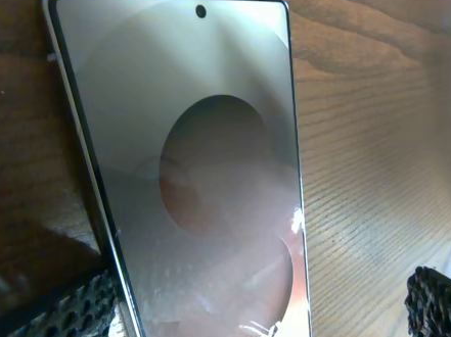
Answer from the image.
How far do the fingertips need to slide left or right to match up with the phone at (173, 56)? (in mm) Return JSON. Positive means right.
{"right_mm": -23}

What's the remaining forward stroke to the phone? (in mm) Return JSON.
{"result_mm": 23}

